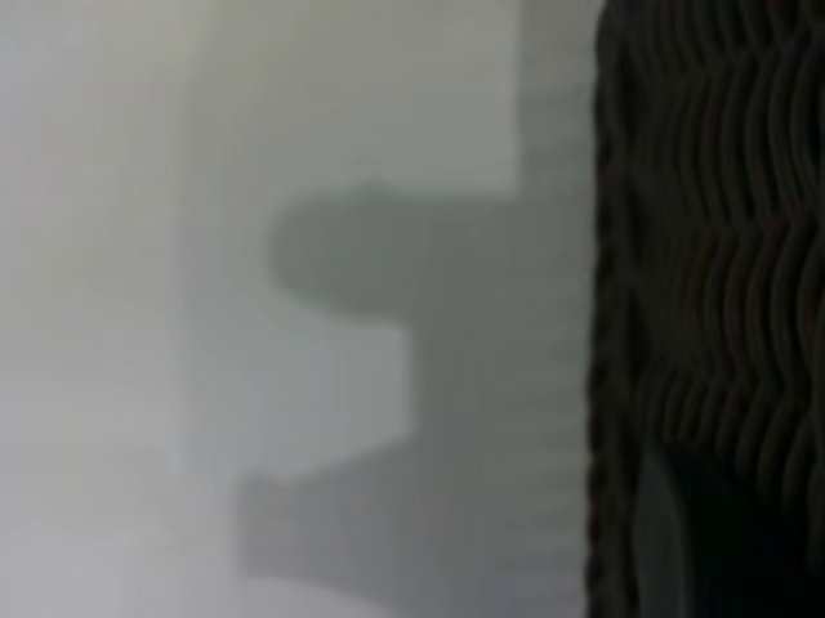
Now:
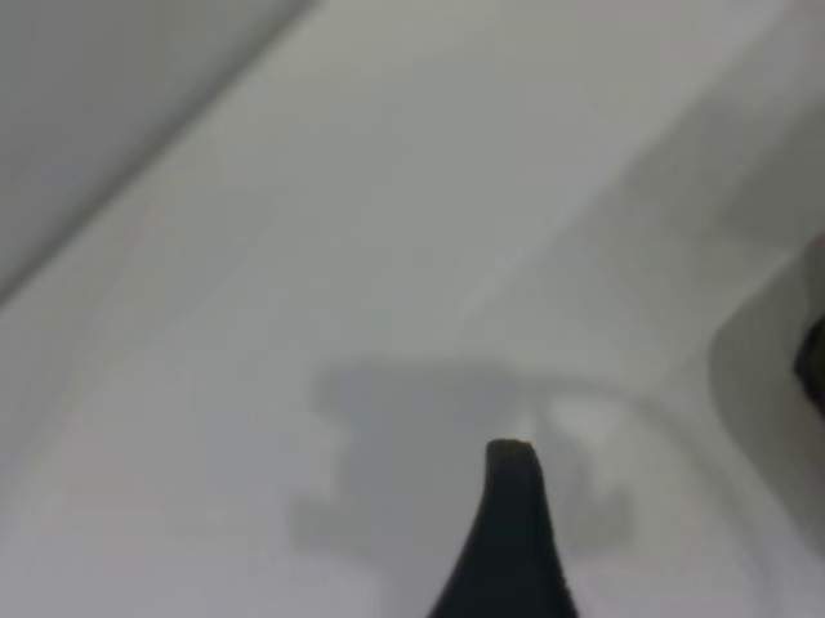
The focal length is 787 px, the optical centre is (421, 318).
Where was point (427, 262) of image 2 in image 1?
[317, 134]
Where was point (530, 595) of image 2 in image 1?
on the gripper
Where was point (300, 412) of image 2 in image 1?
[7, 319]
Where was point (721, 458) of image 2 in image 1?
out of view
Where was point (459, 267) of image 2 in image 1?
[369, 163]
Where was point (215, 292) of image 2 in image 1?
out of view
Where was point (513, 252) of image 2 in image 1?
[470, 172]
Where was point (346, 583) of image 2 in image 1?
out of view
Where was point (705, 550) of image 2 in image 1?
out of view
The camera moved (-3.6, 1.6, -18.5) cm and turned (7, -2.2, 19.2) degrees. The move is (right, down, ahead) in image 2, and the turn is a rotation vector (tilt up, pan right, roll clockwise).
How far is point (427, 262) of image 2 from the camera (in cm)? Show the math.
Same point in image 1: (317, 134)
Lens distortion: small
With the camera's turn undone = (317, 134) rotated by (-7, 2.2, -19.2) degrees = (311, 270)
Parallax in x = 311 - 427 = -116 px
Pixels from centre = 311 - 421 = -110 px
Depth = (focal length * move right - pixels from centre * move ahead) / parallax = (787 * (-3.6) - (-110) * (-18.5)) / (-116) = (-2833.2 - 2035) / (-116) = -4868.2 / (-116) = 42.0 cm
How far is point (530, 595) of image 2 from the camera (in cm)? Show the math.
Same point in image 1: it moves with the camera, so can't triangulate
Depth ≈ 8.4 cm
